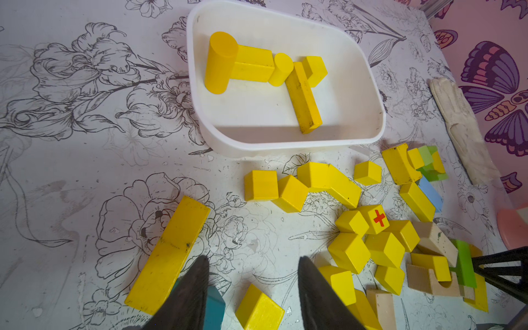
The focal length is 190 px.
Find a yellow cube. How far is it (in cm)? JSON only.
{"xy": [258, 310], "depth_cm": 16.5}
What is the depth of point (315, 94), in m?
0.301
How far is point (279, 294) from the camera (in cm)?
20.3
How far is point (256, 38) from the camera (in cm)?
24.1
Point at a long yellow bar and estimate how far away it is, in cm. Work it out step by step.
Pixel: (168, 257)
Edge pixels: (154, 248), (183, 265)
Span in pixels = √((183 − 154)² + (265 − 248)²) = 34 px
True span ≈ 3.0 cm
Distance from the camera = focal length × true span / span in pixels = 190 × 3.0 / 34 = 16.8 cm
